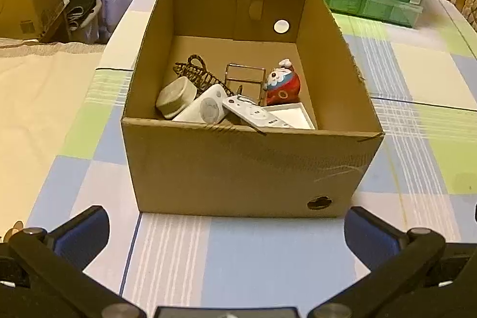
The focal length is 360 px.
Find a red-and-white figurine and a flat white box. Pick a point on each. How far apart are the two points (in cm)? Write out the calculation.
Red-and-white figurine: pixel (283, 85), depth ≈ 46.1 cm
Flat white box: pixel (291, 117), depth ≈ 46.2 cm
Gap across the image ≈ 4.2 cm
Depth gap = 46.2 − 46.1 = 0.1 cm
Total distance = √(gap across the image² + depth gap²) = √(4.2² + 0.1²) = 4.2 cm
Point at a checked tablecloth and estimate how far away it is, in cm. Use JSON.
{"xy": [453, 163], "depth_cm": 43.5}
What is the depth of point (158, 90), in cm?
47.5
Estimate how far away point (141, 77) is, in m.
0.353
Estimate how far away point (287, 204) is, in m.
0.343
